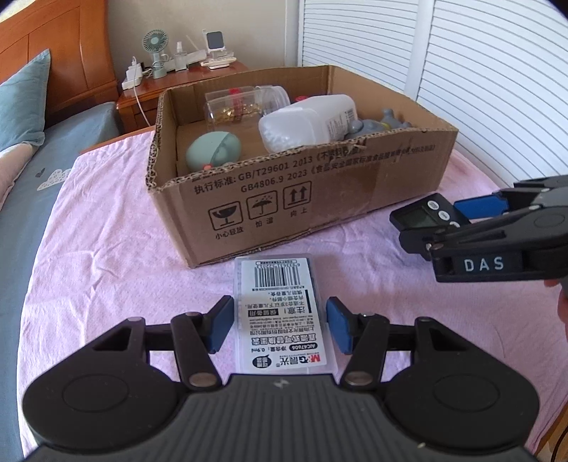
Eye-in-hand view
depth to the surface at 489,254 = 0.084 m.
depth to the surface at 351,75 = 0.299 m.
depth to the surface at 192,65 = 0.875 m.
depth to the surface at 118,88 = 0.751 m.
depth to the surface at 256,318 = 0.146 m.
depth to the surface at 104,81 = 0.693 m.
